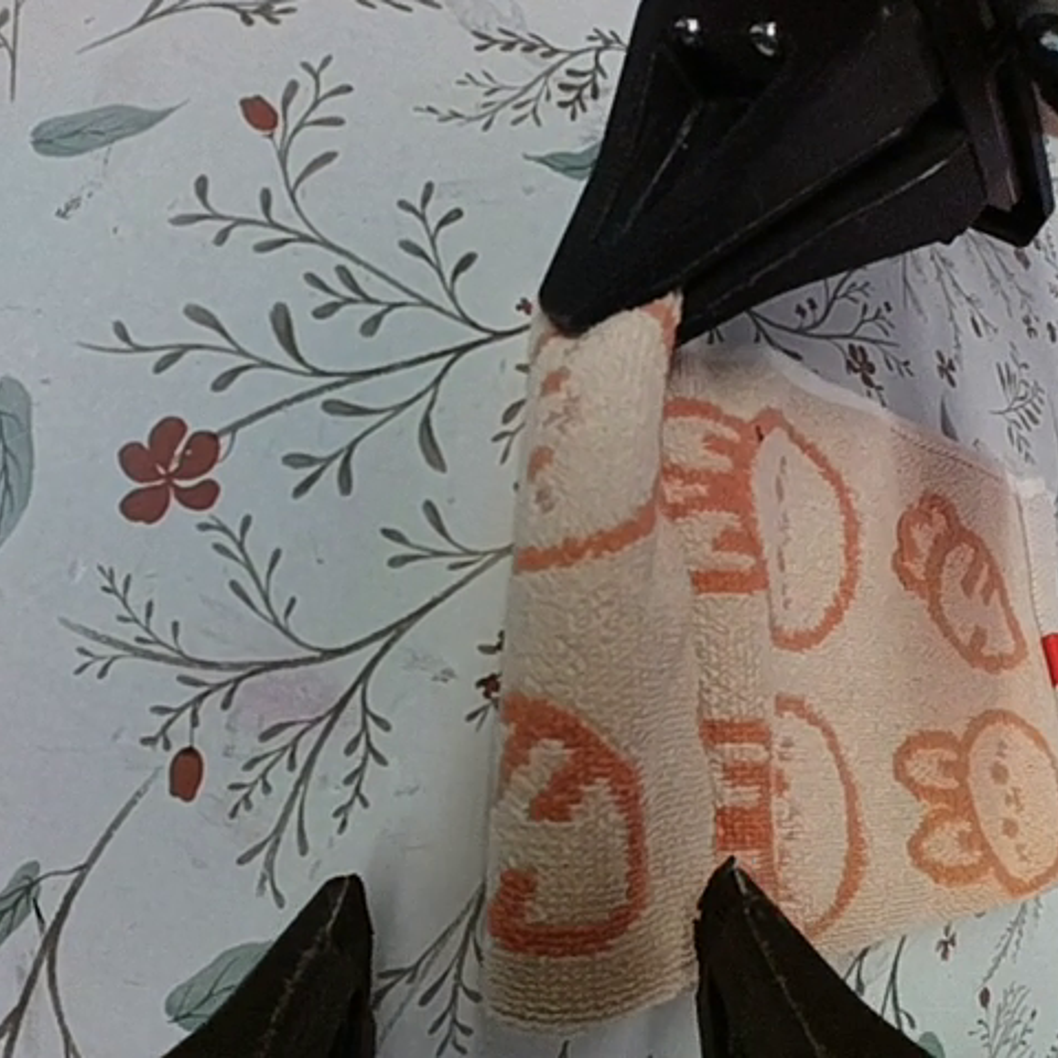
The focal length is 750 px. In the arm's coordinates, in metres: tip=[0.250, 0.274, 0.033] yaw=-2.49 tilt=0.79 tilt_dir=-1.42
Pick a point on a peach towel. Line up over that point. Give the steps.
Peach towel: at (779, 618)
Going straight down, the gripper lands at: (521, 900)
Offset right in the image ≈ 0.062 m
Offset up in the image ≈ 0.043 m
Image right, in the arm's axes = (cos(yaw), sin(yaw)) = (cos(-2.49), sin(-2.49)) = (-0.795, -0.606)
Image up, in the arm's axes = (-sin(yaw), cos(yaw)) = (0.606, -0.795)
Move = offset right × image right + offset up × image up = 0.062 × (-0.795, -0.606) + 0.043 × (0.606, -0.795) = (-0.023, -0.072) m
Goal = tip + move = (0.250, 0.274) + (-0.023, -0.072) = (0.227, 0.202) m
Length of the move = √((-0.023)² + (-0.072)²) = 0.076 m
Lined up to begin with (within 0.02 m)? 0.076 ≥ 0.02, so no
